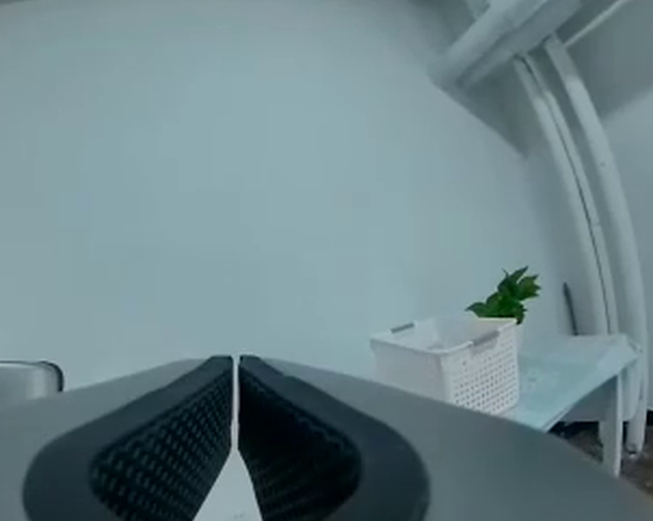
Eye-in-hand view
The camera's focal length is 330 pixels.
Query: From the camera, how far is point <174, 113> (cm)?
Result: around 106.8 centimetres
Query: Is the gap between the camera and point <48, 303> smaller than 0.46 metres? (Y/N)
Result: N
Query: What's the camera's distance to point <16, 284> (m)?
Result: around 0.801 metres
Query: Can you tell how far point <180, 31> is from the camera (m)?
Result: around 1.103 metres
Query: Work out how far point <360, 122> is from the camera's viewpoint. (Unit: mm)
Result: around 1397 millimetres
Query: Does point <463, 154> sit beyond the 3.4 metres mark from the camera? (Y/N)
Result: N
